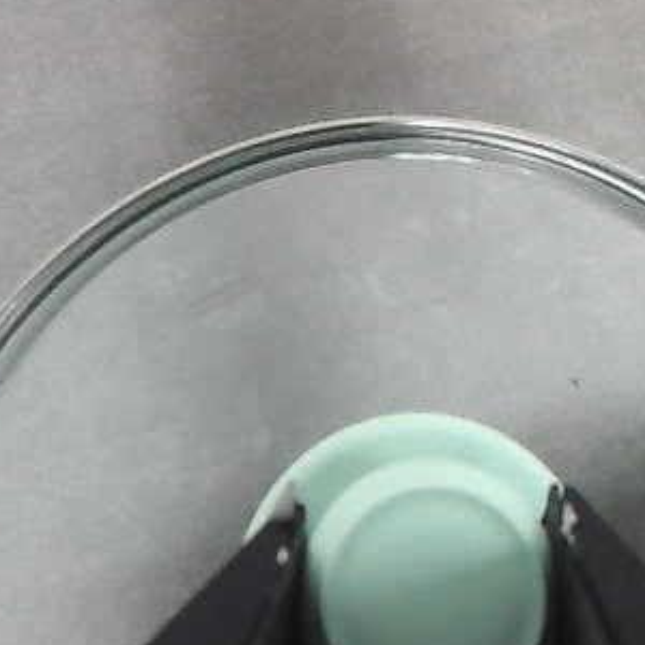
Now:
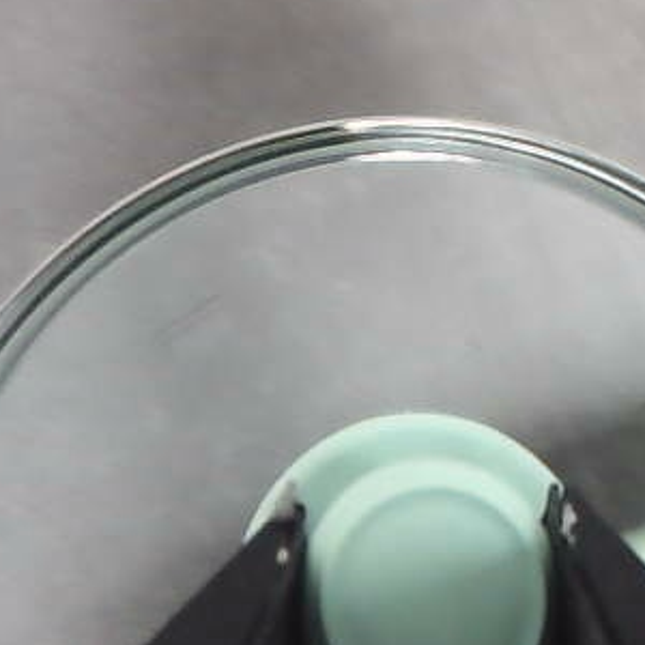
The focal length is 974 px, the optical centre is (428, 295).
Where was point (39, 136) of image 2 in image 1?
[152, 157]
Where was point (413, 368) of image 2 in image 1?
[513, 404]
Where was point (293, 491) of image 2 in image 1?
on the gripper
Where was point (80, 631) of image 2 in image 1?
hidden
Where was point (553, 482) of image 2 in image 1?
on the gripper
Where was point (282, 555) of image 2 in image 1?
on the gripper
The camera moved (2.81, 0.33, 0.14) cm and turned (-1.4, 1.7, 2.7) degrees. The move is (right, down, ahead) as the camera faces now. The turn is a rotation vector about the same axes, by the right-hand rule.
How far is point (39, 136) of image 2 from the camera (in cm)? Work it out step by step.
In image 1: (152, 157)
Lens distortion: small
With the camera's turn undone = (152, 157) rotated by (1.4, -1.7, -2.7) degrees = (113, 145)
Parallax in x = 113 - 39 = 74 px
Pixels from centre = 113 - 428 = -315 px
Depth = (focal length * move right - pixels from centre * move ahead) / parallax = (974 * 2.81 - (-315) * 0.14) / 74 = (2736.94 - (-44.1)) / 74 = 2781.04 / 74 = 37.6 cm
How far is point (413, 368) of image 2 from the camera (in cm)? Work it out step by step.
In image 1: (513, 404)
Lens distortion: small
With the camera's turn undone = (513, 404) rotated by (1.4, -1.7, -2.7) degrees = (488, 376)
Parallax in x = 488 - 413 = 75 px
Pixels from centre = 488 - 428 = 60 px
Depth = (focal length * move right - pixels from centre * move ahead) / parallax = (974 * 2.81 - 60 * 0.14) / 75 = (2736.94 - 8.4) / 75 = 2728.54 / 75 = 36.4 cm
